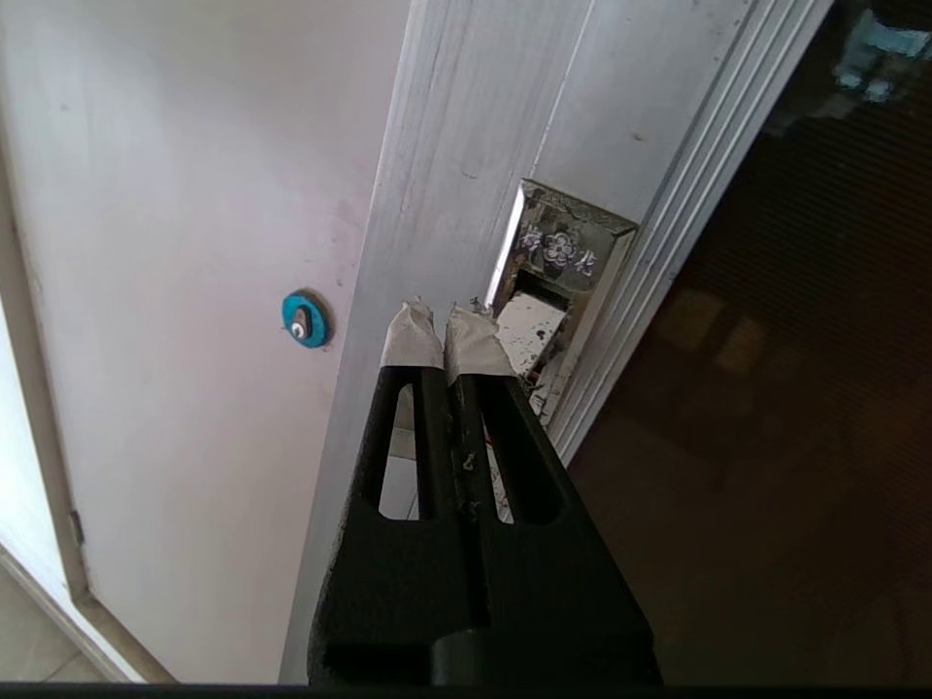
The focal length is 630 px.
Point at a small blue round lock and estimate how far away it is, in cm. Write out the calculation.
Pixel: (304, 316)
Edges: (291, 294), (319, 345)
Size in the image = √((319 - 291)² + (345 - 294)²) = 58 px
Physical size ≈ 5.0 cm
Depth = focal length · physical size / size in the image = 630 · 5.0 / 58 = 54.3 cm
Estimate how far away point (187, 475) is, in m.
0.786
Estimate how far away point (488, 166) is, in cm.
16.4
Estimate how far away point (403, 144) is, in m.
0.175
